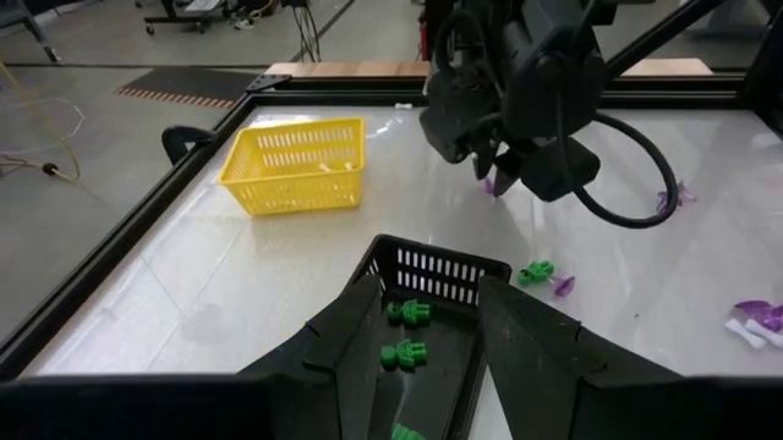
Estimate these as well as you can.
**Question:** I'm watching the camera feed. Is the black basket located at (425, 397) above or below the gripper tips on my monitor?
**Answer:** below

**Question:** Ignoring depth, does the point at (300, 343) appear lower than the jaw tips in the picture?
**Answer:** yes

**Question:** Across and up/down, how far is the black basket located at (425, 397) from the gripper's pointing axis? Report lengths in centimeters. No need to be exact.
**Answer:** 1 to the right / 16 down

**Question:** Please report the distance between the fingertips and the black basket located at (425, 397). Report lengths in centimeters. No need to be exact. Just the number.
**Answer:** 20

